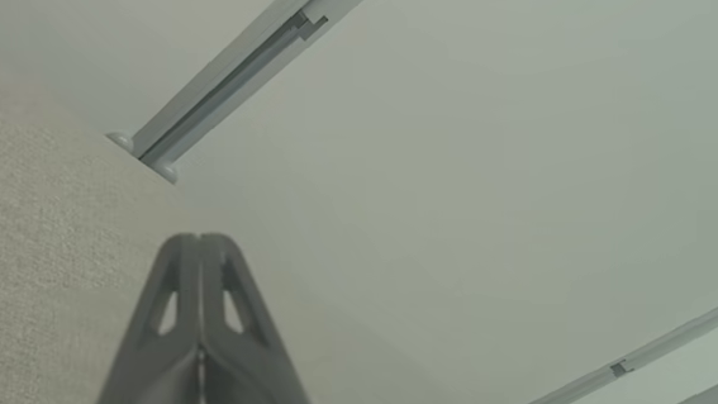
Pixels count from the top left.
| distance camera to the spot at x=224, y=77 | 709 millimeters |
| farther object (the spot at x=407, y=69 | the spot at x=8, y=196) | The spot at x=407, y=69 |
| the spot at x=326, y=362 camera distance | 472 millimeters |
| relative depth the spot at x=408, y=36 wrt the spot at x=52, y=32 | 165 millimeters |
